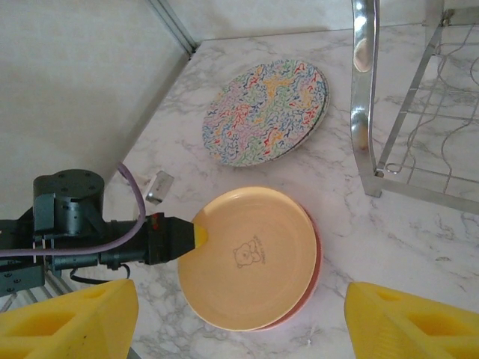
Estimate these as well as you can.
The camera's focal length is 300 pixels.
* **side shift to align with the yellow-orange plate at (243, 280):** right 0.3 cm
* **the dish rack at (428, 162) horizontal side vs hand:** right
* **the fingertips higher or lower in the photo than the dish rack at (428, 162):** lower
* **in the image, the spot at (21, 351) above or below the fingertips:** below
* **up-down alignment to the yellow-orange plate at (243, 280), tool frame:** down 21.8 cm
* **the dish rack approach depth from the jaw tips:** 30.0 cm
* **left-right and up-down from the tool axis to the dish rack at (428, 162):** right 25.0 cm, down 6.8 cm
